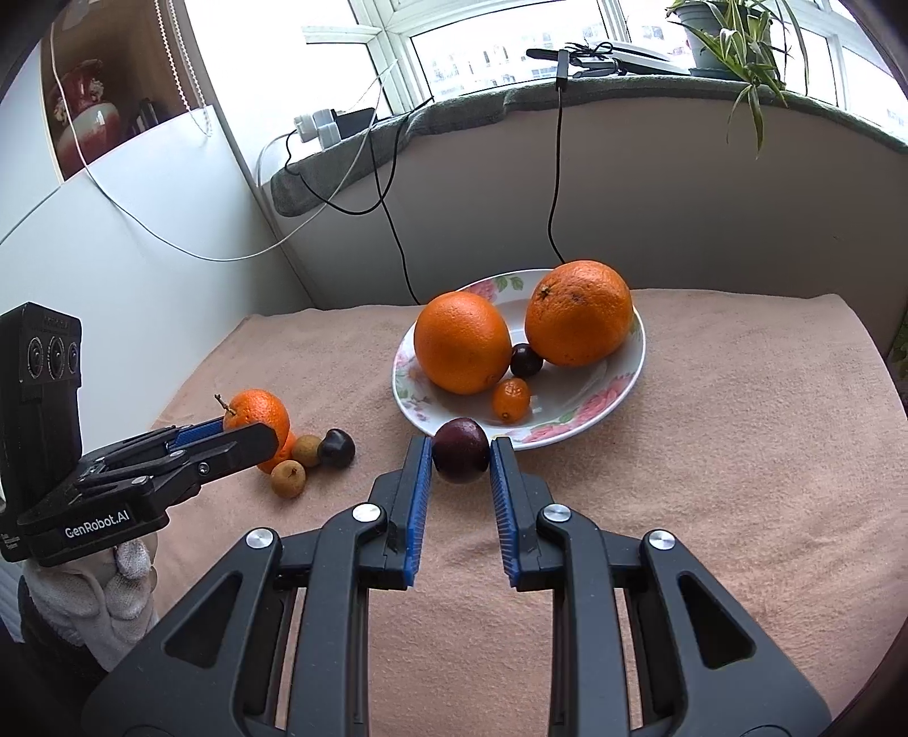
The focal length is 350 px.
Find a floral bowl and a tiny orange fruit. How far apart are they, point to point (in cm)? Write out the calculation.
Floral bowl: pixel (572, 400), depth ≈ 20.6 cm
Tiny orange fruit: pixel (512, 395), depth ≈ 21.1 cm
Difference across the image ≈ 3.7 cm
Depth difference = 21.1 − 20.6 = 0.5 cm
Total distance = √(difference across the image² + depth difference²) = √(3.7² + 0.5²) = 3.7 cm
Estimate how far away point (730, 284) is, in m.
0.352
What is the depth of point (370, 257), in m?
0.524
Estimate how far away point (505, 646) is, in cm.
12.1
